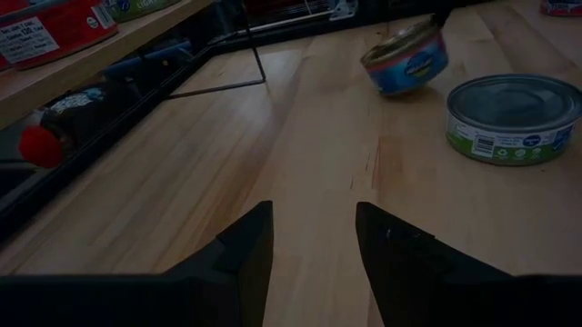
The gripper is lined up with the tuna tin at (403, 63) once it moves 100 millimeters right and 52 millimeters up.
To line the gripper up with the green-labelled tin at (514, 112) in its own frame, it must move 20 millimeters up.
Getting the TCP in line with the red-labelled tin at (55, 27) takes 177 millimeters left and 77 millimeters up.
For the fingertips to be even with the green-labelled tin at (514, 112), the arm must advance 116 millimeters.
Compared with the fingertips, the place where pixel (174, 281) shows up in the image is lower.
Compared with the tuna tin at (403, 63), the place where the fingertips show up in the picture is lower.
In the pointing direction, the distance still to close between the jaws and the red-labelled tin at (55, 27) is 128 millimeters.
